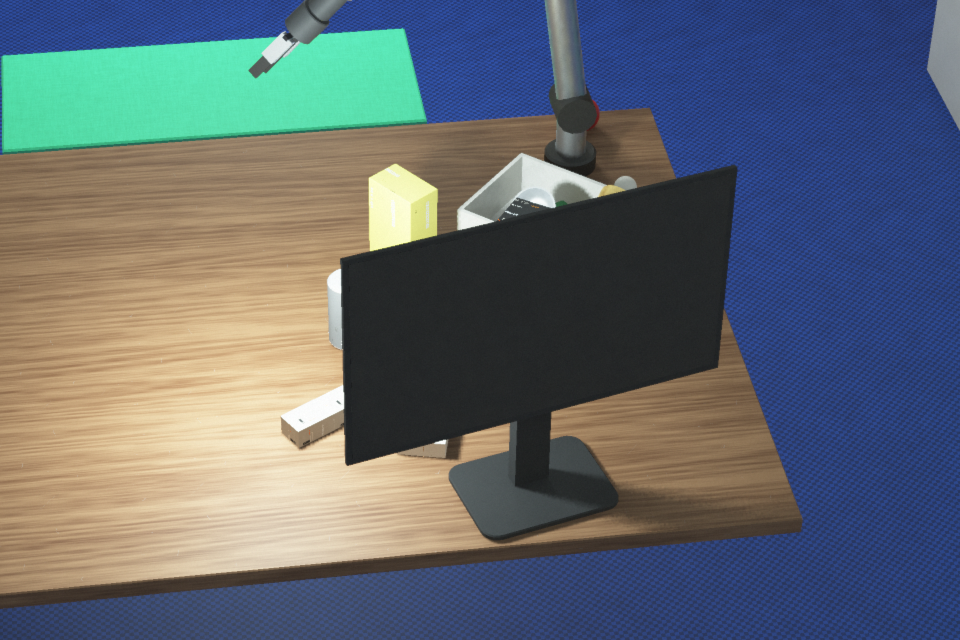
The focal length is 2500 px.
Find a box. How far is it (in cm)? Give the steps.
Pixel: (400, 208)
Opposite edges: (369, 207), (436, 207)
Size in the image = 436 - 369 = 67 px
Actual size ≈ 11.6 cm
Distance = focal length × actual size / size in the image = 2500 × 11.6 / 67 = 432.8 cm
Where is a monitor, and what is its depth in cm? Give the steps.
Pixel: (533, 337)
Opposite edges: (344, 417), (721, 327)
Size in the image = √((721 - 344)² + (417 - 327)²) = 388 px
Actual size ≈ 58.8 cm
Distance = focal length × actual size / size in the image = 2500 × 58.8 / 388 = 378.9 cm
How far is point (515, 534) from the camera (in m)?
3.637
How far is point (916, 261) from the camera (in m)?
5.518
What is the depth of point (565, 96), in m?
4.258
